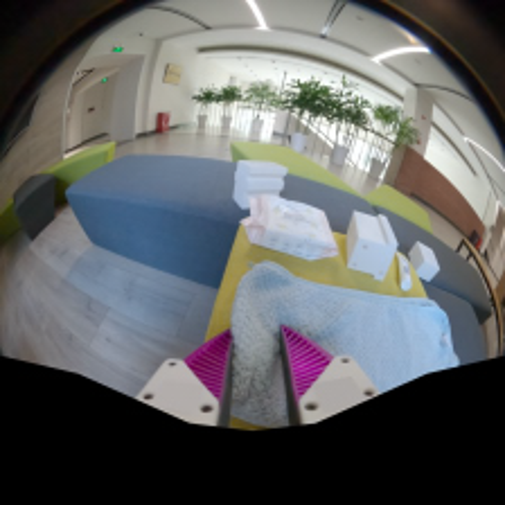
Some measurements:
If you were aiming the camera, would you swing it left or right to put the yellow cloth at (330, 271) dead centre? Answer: right
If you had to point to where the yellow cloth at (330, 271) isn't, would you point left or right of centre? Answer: left
